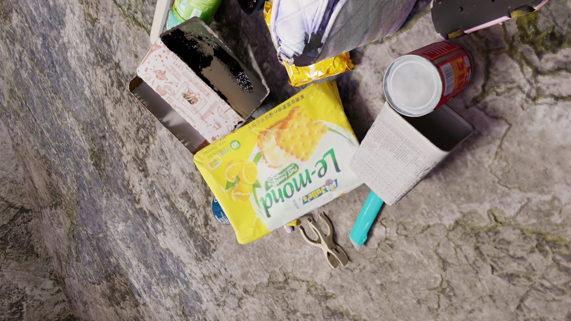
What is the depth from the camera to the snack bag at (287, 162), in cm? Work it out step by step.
Edge pixels: (217, 200), (350, 125)
Physical size parallel to the image plane ≈ 22.4 cm
Size in the image = √((350 − 217)² + (200 − 125)²) = 153 px
Focal length ≈ 410 px
Distance = focal length × physical size / size in the image = 410 × 22.4 / 153 = 60.0 cm
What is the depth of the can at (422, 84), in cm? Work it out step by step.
Edge pixels: (385, 98), (471, 57)
Physical size parallel to the image plane ≈ 10.4 cm
Size in the image = √((471 − 385)² + (98 − 57)²) = 95 px
Distance = focal length × physical size / size in the image = 410 × 10.4 / 95 = 44.9 cm
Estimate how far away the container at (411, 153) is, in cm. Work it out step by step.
Edge pixels: (367, 185), (448, 105)
Physical size parallel to the image plane ≈ 14.0 cm
Size in the image = √((448 − 367)² + (185 − 105)²) = 114 px
Distance = focal length × physical size / size in the image = 410 × 14.0 / 114 = 50.4 cm
